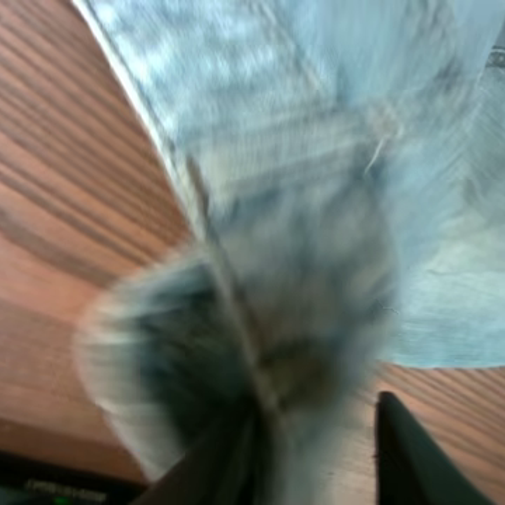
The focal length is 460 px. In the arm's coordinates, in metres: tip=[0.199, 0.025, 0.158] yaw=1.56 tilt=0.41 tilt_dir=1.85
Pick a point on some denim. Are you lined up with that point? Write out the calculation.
Denim: at (434, 208)
Where the gripper would land: (197, 219)
Error right in the picture ≈ 0.157 m
Error up in the picture ≈ -0.009 m, after correcting for the viewing angle (in raw pixels, the point is above the landing spot)
Picture right, in the arm's axes = (cos(yaw), sin(yaw)) = (cos(1.56), sin(1.56)) = (0.011, 1.000)
Picture up, in the arm's axes = (-sin(yaw), cos(yaw)) = (-1.000, 0.011)
Move = error right × picture right + error up × picture up = 0.157 × (0.011, 1.000) + (-0.009) × (-1.000, 0.011) = (0.011, 0.157) m
Target = tip + move = (0.199, 0.025) + (0.011, 0.157) = (0.210, 0.182) m
Distance to move = √(0.011² + 0.157²) = 0.157 m
Lined up (within 0.02 m)? 0.157 ≥ 0.02, so no
